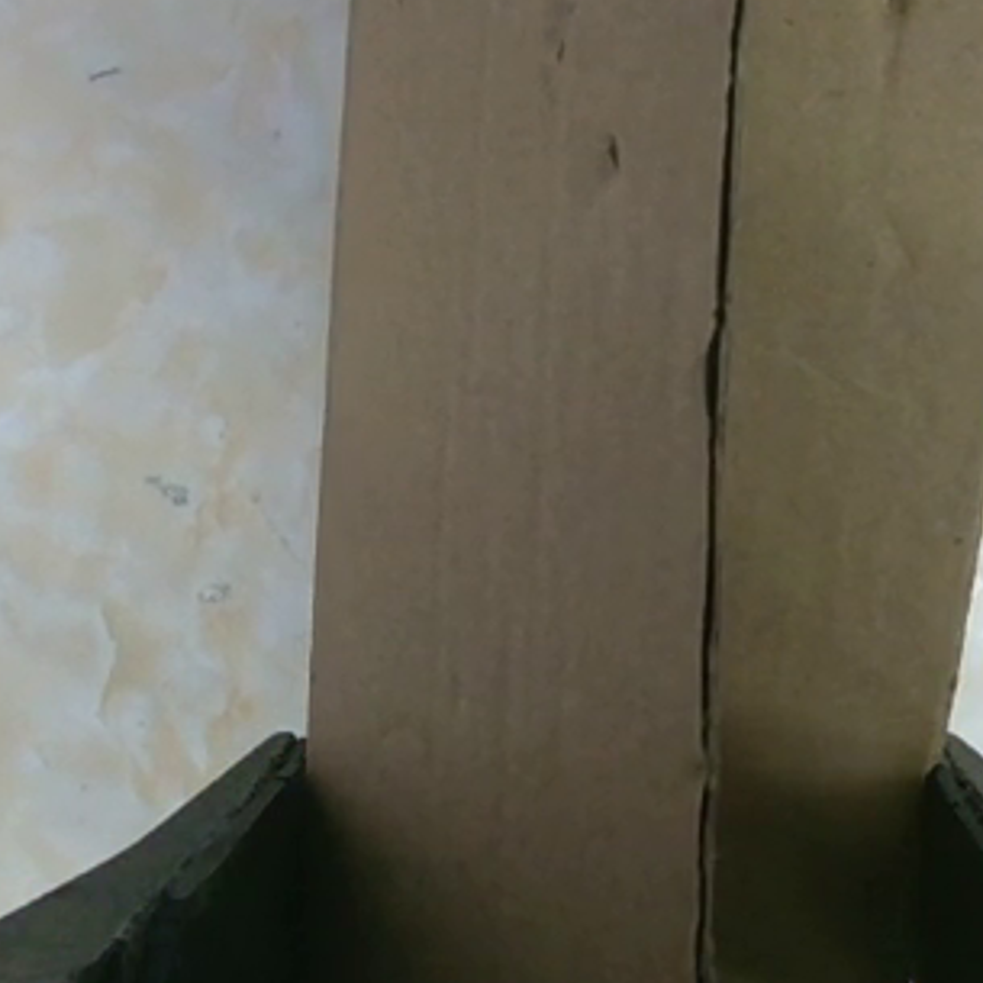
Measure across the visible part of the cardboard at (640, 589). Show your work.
Real size ~ 5.8 cm
Endpoints: (319, 570), (963, 610)
Size in pixels = sqrt((963 - 319)**2 + (610 - 570)**2) = 645 px
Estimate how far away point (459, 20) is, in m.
0.11
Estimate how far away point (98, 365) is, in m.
0.31
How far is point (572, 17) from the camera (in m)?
0.11
